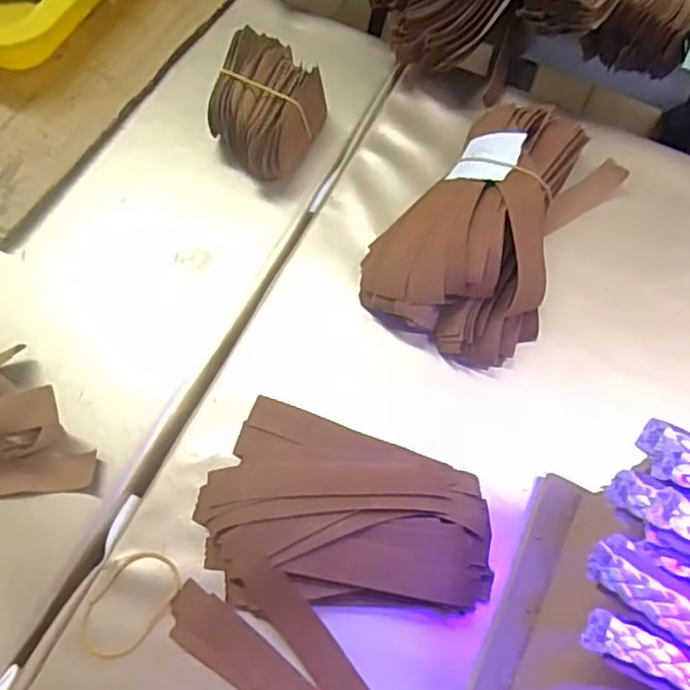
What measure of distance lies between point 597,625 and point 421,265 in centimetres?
19.2

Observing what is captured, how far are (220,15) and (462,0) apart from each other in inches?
6.82

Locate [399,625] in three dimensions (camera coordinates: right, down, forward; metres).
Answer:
(0.026, 0.135, 0.316)

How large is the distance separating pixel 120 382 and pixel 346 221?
0.164 meters

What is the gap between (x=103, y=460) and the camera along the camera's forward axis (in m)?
0.348

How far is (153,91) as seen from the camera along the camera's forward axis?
44.3 centimetres

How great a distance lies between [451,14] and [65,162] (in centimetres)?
26.2

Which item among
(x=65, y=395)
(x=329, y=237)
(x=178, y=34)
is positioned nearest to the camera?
(x=65, y=395)

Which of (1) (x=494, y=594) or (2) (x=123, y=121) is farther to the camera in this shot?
(2) (x=123, y=121)

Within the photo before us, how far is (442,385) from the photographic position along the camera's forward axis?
367 millimetres

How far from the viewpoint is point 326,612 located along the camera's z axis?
1.015ft

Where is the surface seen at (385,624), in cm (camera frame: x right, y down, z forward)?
(2.0, 13.5, 31.5)

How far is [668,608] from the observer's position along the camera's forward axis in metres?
0.217

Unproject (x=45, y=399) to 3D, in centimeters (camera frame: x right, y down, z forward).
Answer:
(-14.9, 2.7, 32.7)

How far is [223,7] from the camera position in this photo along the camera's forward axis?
1.545 feet

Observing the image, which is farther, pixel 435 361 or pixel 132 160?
pixel 132 160

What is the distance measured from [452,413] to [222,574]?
14.7 cm

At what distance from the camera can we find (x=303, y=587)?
0.308 m

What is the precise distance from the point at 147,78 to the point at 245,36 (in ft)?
0.291

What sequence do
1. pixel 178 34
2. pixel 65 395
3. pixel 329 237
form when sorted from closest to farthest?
pixel 65 395 → pixel 329 237 → pixel 178 34

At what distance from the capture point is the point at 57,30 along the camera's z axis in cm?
44.6

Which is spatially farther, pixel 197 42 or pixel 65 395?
pixel 197 42

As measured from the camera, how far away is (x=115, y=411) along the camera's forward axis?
14.15 inches
